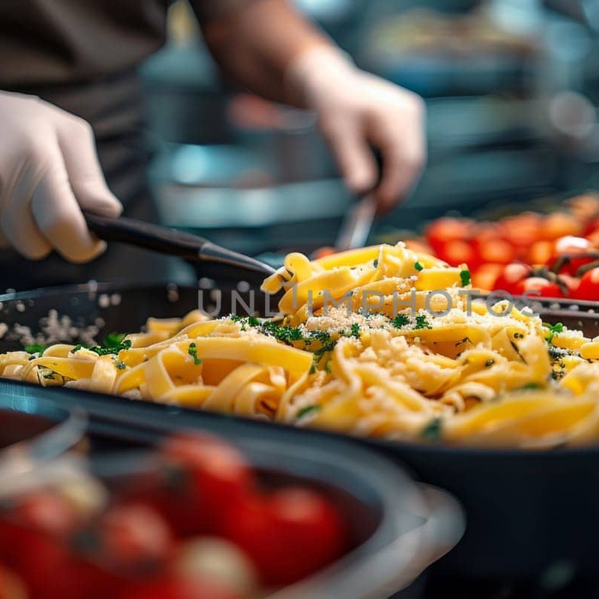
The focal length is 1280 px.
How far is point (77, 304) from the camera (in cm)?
72.5
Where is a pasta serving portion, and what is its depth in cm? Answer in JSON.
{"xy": [388, 365], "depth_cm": 53.7}
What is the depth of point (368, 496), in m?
0.341
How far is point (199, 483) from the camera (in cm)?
34.2
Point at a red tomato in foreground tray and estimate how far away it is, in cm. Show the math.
Position in the image: (287, 533)
Edges: (225, 531), (345, 536)
Size in the image = √((345 − 225)² + (536 − 531)²) = 120 px
Real size ≈ 3.2 cm
Distance from the camera = focal length × real size ÷ size in the image = 1280 × 3.2 ÷ 120 = 34.1 cm
